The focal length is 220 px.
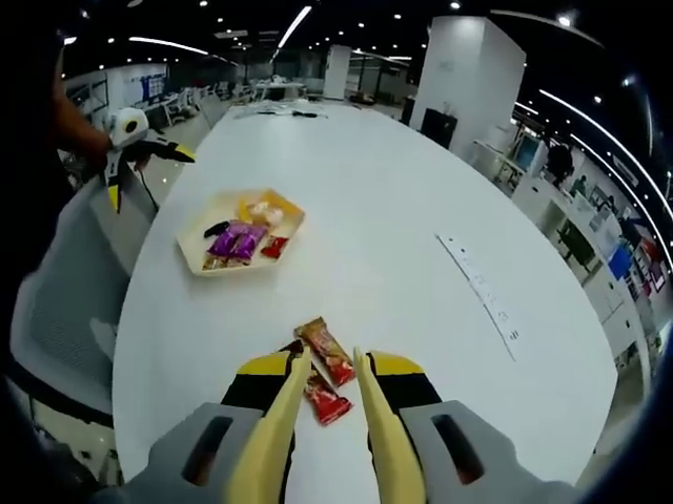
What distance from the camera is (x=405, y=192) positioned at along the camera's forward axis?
532 mm

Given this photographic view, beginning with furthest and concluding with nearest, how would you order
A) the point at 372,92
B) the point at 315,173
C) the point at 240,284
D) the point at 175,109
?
the point at 372,92, the point at 175,109, the point at 315,173, the point at 240,284

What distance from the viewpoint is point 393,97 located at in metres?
4.80

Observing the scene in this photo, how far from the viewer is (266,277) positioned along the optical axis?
301 mm

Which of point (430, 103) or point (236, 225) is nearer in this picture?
point (236, 225)

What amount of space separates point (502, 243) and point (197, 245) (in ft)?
2.21

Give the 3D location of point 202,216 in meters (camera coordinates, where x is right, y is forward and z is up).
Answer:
(-0.236, 0.350, 0.073)

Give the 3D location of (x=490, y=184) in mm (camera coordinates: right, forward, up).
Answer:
(702, 768, 323)

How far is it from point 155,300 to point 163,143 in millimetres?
278

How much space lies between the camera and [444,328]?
27.5cm

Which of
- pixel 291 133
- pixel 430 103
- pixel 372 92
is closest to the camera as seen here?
pixel 291 133

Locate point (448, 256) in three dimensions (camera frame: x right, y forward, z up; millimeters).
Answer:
(221, 384, 0)

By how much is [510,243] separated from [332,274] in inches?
20.12

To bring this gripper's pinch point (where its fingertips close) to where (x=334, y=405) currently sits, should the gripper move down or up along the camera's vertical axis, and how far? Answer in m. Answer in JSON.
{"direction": "down", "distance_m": 0.095}

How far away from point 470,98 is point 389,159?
2.36m

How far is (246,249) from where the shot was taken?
303 mm

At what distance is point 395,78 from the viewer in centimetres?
438.7

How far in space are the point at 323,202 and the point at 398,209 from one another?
0.17 metres

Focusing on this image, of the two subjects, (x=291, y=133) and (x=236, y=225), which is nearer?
(x=236, y=225)

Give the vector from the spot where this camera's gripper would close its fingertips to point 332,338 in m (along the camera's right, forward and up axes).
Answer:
(-0.011, 0.112, -0.037)

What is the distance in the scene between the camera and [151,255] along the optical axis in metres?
0.29

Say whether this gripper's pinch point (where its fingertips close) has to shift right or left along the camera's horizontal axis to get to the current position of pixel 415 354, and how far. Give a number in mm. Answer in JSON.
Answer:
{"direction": "right", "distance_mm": 93}

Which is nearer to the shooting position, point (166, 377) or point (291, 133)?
point (166, 377)

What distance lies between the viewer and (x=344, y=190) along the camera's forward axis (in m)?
0.49

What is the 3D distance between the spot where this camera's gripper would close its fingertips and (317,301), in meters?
0.16

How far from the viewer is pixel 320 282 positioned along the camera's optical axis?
12.09 inches

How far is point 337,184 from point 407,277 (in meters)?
0.29
